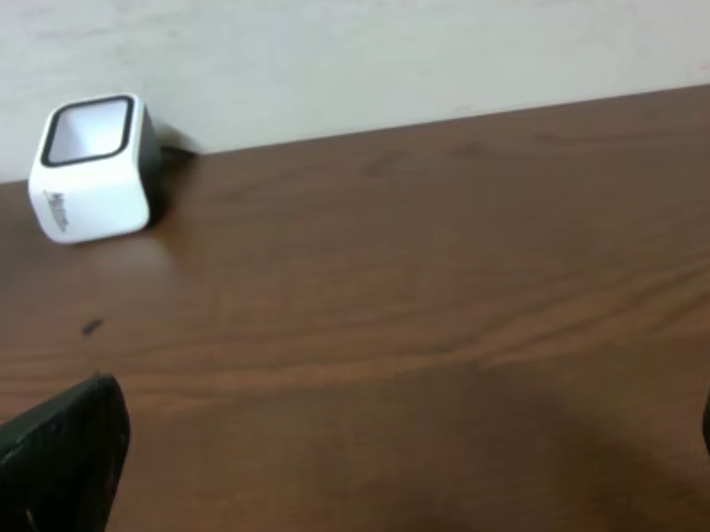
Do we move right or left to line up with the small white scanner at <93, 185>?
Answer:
For the small white scanner at <93, 185>, it's left.
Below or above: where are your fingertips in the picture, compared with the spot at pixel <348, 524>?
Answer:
The fingertips appear above the spot at pixel <348, 524> in the picture.
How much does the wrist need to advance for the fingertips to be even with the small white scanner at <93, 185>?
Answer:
Something like 35.4 cm.
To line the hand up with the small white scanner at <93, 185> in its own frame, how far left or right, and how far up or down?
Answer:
It's 25.2 cm to the left and 10.0 cm down.
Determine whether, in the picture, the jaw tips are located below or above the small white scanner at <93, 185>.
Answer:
The jaw tips appear below the small white scanner at <93, 185> in the picture.
